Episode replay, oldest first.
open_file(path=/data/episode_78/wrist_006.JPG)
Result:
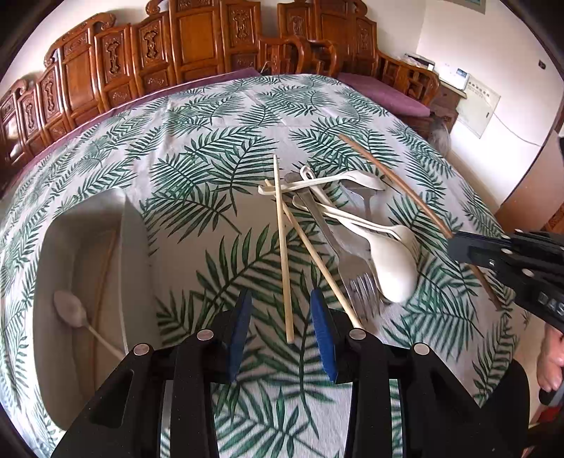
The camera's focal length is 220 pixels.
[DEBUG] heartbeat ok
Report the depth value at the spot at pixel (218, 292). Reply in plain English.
0.169 metres.
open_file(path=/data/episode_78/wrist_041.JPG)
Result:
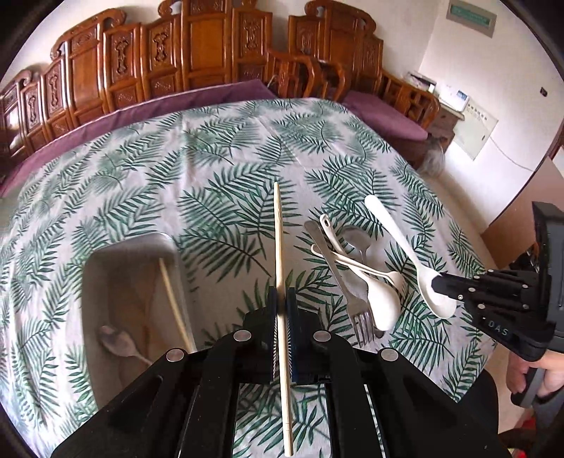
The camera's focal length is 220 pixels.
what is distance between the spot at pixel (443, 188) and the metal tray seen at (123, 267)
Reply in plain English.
It comes to 1.934 metres.
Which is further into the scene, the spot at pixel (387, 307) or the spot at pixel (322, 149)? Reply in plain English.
the spot at pixel (322, 149)
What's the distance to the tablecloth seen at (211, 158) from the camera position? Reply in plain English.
The depth is 0.360 metres.
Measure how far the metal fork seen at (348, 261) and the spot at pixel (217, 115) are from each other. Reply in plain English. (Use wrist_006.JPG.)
Best guess: 0.346 metres.
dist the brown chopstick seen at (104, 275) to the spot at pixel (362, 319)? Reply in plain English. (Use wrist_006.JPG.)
That's roughly 0.248 metres.
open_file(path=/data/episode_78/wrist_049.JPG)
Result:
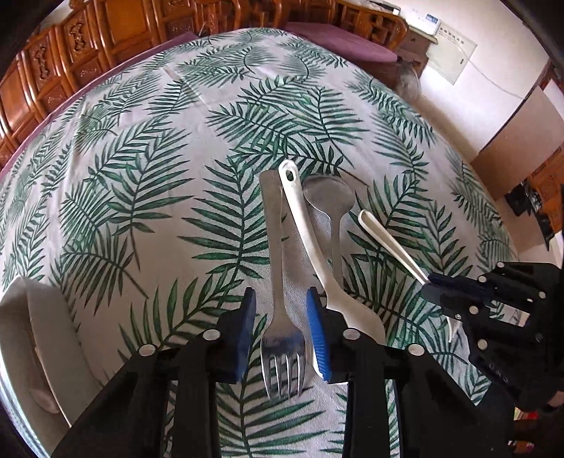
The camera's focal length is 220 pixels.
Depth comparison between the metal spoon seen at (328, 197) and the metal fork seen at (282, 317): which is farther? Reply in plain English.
The metal spoon sits farther back.
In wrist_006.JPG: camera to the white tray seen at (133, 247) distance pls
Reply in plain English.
The white tray seen at (133, 247) sits about 0.148 metres away.
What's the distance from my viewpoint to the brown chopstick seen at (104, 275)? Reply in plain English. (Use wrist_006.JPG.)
Its depth is about 0.163 metres.
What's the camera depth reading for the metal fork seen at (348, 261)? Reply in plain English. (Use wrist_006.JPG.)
Roughly 0.171 metres from the viewpoint.
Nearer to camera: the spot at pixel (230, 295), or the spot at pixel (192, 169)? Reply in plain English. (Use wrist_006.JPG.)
That's the spot at pixel (230, 295).
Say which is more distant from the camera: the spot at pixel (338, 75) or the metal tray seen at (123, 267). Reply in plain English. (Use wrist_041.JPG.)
That would be the spot at pixel (338, 75).
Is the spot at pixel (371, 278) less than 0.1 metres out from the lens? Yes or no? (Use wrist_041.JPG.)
no
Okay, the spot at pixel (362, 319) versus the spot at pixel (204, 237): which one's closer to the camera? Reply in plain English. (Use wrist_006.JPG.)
The spot at pixel (362, 319), by the look of it.
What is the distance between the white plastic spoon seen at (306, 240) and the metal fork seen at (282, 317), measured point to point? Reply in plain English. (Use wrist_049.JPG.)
approx 0.058 metres
